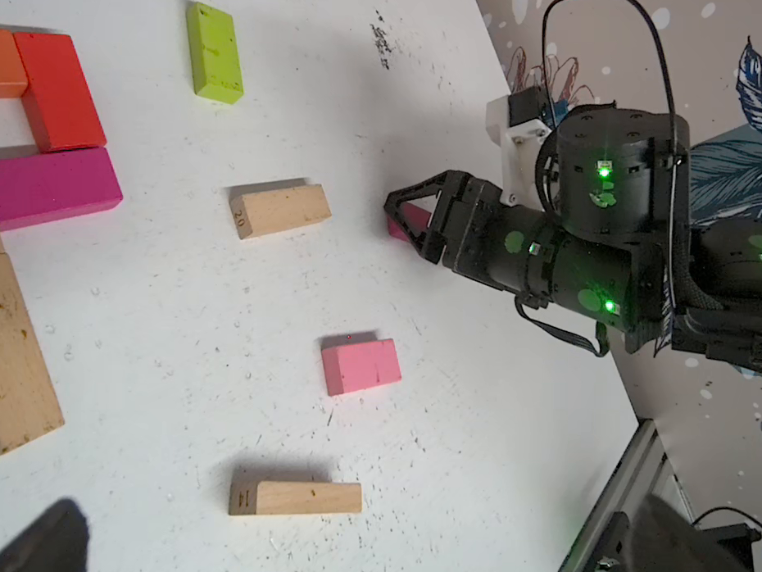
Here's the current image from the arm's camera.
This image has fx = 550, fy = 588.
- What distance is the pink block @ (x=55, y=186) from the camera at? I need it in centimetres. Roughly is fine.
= 27
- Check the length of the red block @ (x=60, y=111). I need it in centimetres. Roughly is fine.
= 6
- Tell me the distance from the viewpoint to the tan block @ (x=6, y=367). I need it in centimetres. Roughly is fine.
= 23
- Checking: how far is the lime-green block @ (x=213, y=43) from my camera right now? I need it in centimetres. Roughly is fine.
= 38
